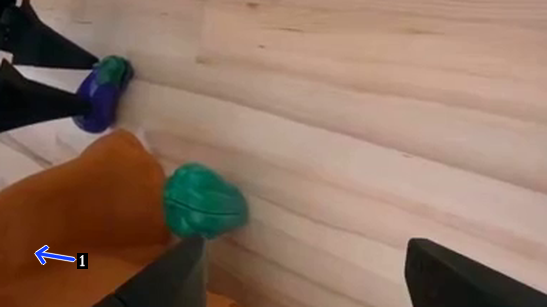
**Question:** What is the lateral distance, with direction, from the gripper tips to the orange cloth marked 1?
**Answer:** 14.0 cm to the left

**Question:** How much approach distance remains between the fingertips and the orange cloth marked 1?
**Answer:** 13.5 cm

